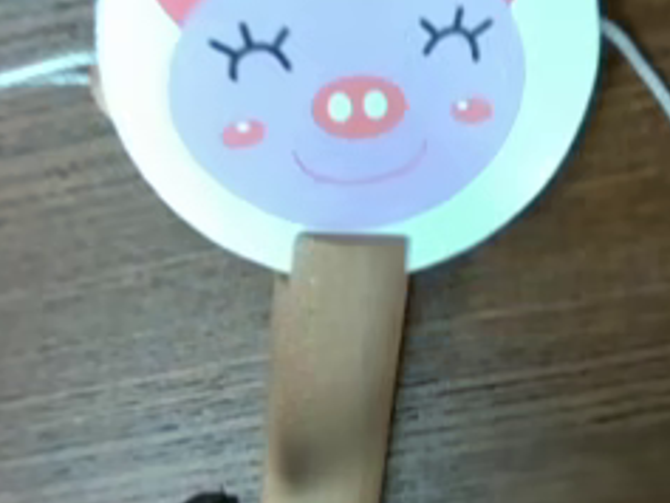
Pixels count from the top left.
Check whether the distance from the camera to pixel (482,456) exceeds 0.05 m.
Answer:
Yes.
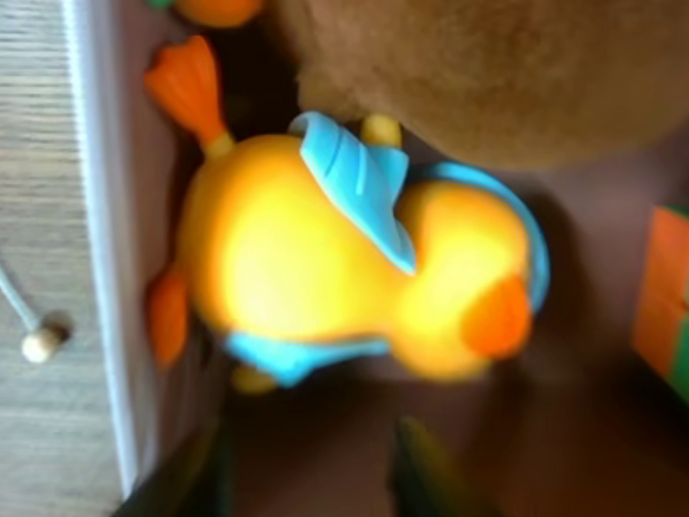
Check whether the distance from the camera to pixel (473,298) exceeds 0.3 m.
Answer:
No.
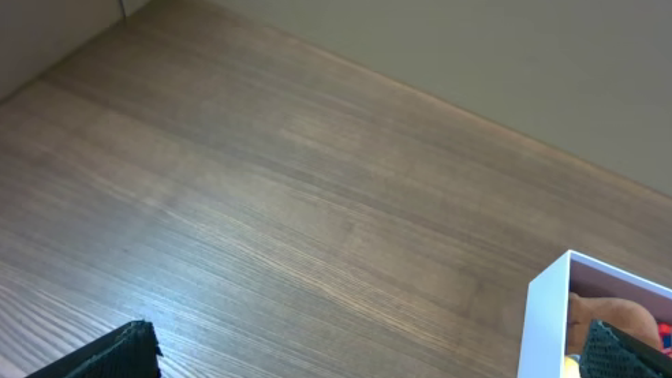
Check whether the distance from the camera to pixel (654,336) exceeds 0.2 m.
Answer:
Yes.
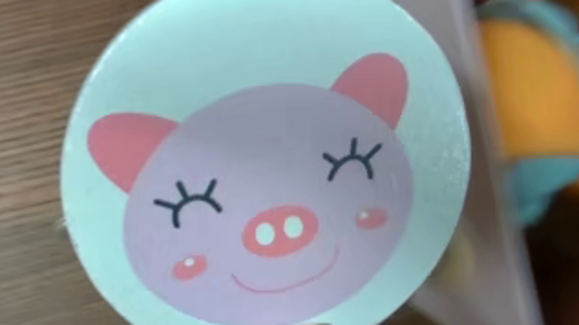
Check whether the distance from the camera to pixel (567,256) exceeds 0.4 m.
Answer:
No.
